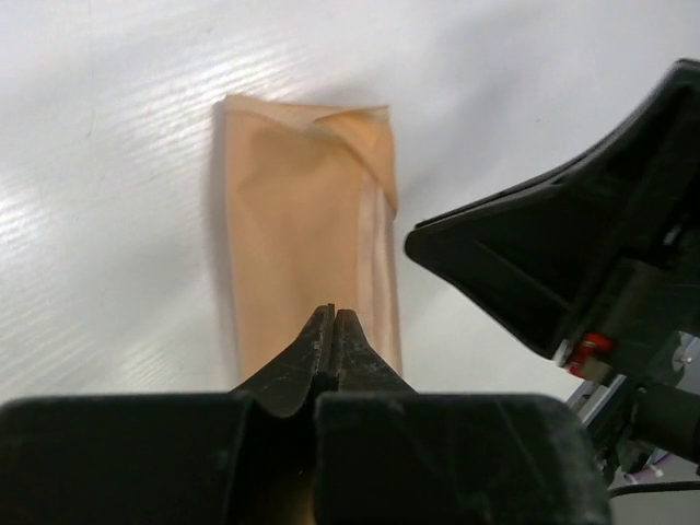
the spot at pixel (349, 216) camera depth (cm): 23.1
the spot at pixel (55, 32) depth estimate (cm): 16.1
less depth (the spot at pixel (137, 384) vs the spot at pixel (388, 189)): spot at pixel (137, 384)
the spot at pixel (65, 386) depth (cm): 17.6
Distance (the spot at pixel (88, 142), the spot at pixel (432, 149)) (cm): 18.4
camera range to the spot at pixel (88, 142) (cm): 17.0
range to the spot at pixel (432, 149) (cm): 26.6
